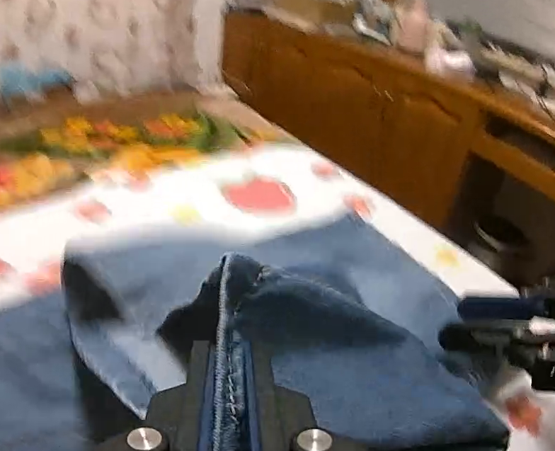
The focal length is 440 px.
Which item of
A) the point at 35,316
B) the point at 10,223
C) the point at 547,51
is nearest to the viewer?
the point at 35,316

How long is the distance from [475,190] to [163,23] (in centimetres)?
161.1

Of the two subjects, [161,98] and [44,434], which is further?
[161,98]

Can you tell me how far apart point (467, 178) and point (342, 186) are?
1.067 metres

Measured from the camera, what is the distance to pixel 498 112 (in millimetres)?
1197

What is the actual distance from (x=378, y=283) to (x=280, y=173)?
0.638 ft

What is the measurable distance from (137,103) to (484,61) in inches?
51.70

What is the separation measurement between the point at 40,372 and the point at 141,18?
206.9 centimetres

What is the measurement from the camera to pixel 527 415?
261 mm

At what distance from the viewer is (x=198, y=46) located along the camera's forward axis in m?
2.170

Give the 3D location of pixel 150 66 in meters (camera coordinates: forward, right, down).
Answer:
(2.049, -0.621, -0.810)

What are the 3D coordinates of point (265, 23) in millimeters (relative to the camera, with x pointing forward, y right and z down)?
(1934, -40, -960)

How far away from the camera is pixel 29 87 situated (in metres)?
1.619

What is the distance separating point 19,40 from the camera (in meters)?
1.597

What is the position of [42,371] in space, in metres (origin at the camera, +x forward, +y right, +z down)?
(0.214, -0.133, 0.083)

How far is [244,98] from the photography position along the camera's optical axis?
2.223 metres

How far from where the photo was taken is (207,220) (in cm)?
39.6

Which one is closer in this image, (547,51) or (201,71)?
(547,51)

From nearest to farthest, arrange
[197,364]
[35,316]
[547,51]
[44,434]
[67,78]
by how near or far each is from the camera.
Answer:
[197,364], [44,434], [35,316], [547,51], [67,78]

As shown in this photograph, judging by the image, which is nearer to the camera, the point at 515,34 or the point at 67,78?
the point at 515,34

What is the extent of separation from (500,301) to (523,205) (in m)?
1.427

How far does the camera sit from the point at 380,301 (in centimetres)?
32.9

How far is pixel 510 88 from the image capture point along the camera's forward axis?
1445 mm
